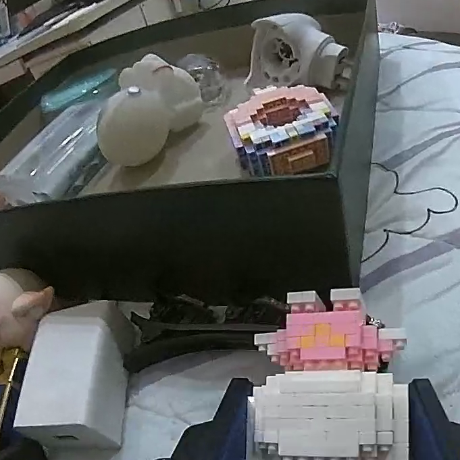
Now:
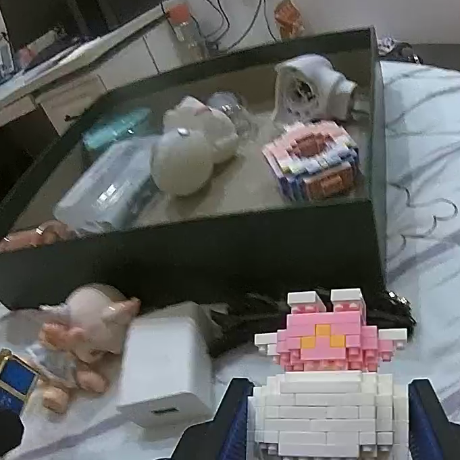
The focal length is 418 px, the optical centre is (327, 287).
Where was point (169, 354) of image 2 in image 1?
[71, 368]
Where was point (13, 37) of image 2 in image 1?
[11, 0]
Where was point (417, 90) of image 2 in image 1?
[419, 62]
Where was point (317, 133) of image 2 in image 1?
[291, 97]
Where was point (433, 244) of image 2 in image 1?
[424, 245]
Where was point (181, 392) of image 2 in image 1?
[72, 423]
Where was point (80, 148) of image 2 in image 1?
[38, 110]
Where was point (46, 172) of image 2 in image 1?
out of view
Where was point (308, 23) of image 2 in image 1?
hidden
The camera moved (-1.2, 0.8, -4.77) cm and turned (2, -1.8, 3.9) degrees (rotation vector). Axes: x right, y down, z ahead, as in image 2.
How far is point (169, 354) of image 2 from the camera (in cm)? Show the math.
In image 1: (71, 368)
Lens distortion: too large to triangulate
Depth by eye ≈ 17.1 cm
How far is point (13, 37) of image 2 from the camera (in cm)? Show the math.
In image 1: (11, 0)
Lens distortion: too large to triangulate
Depth by eye ≈ 117.7 cm
